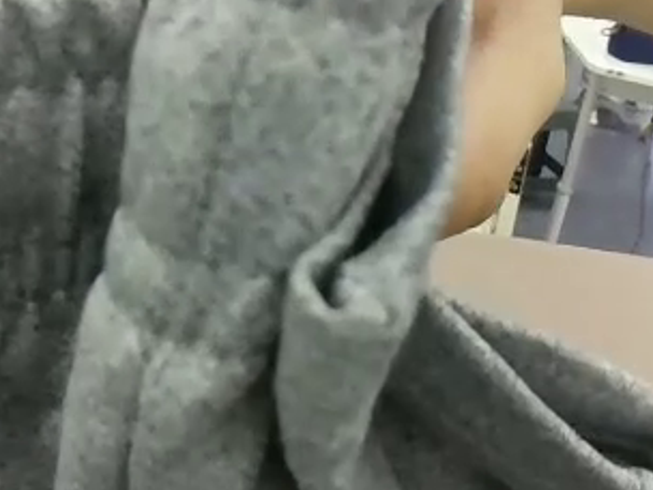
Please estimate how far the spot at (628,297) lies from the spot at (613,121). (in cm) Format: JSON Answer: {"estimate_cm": 359.0}
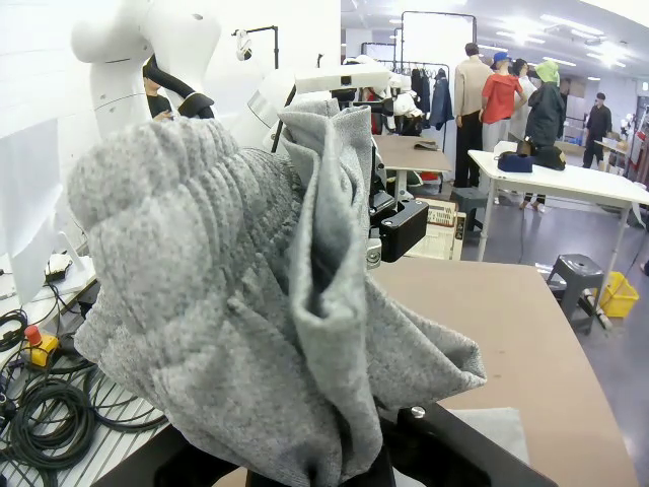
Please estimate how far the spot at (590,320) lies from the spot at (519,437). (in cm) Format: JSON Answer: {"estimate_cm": 194.0}
